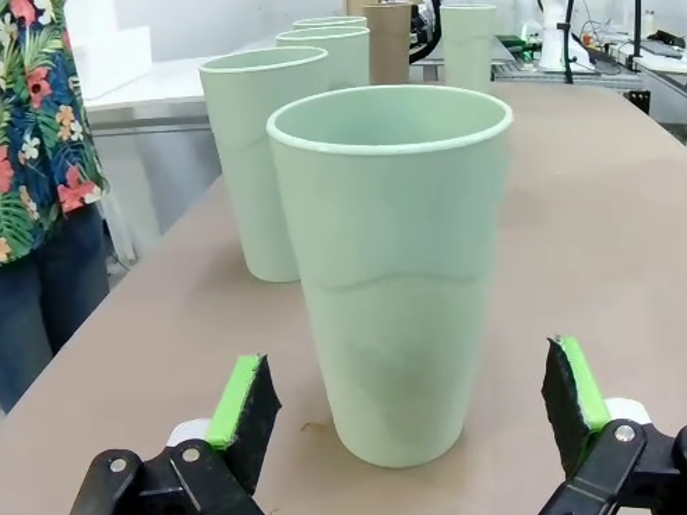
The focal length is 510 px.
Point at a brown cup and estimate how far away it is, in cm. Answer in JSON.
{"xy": [388, 18], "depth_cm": 81.0}
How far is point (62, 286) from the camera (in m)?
0.694
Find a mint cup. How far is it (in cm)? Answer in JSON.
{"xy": [391, 170], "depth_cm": 14.8}
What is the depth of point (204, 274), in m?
0.390
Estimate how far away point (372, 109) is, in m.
0.224
